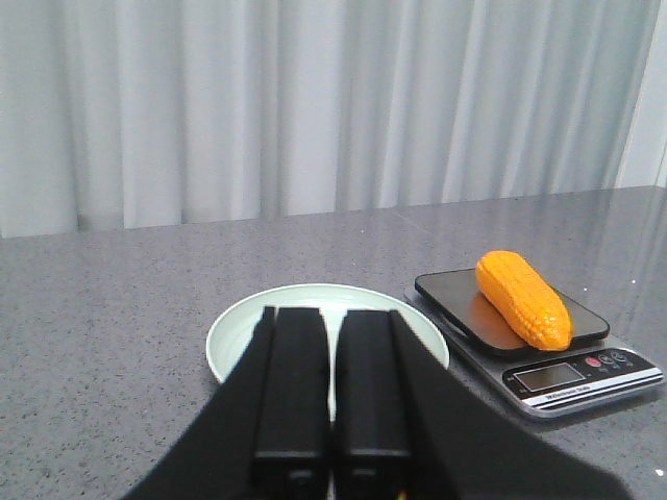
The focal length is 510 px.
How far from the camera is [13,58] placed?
1.989 ft

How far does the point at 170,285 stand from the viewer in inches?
22.20

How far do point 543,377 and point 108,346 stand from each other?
14.28 inches

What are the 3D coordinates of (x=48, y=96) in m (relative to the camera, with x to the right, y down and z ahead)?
(-0.356, -0.163, 0.642)

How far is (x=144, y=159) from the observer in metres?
0.703

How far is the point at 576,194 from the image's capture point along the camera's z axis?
1016 millimetres

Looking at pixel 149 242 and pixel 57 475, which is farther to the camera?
pixel 149 242

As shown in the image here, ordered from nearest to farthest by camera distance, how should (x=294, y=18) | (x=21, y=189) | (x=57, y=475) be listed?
(x=57, y=475)
(x=21, y=189)
(x=294, y=18)

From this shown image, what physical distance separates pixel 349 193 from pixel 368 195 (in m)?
0.035

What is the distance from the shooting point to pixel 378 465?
0.250ft

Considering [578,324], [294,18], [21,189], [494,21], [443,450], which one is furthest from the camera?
[494,21]

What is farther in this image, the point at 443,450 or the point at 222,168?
the point at 222,168

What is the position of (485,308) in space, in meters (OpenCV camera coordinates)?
(0.141, 0.077, 0.481)

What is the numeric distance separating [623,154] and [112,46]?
3.276 ft

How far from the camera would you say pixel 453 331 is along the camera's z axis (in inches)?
18.42

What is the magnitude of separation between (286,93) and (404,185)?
263 millimetres

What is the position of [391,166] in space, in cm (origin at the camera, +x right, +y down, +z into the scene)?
(9.4, -10.0, 84.4)

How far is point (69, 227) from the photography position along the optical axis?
2.311 feet

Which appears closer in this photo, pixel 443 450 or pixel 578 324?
pixel 443 450

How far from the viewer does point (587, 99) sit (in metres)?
0.989

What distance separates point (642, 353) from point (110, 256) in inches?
22.91

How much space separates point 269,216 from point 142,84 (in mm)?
265

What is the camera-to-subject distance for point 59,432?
0.350 meters
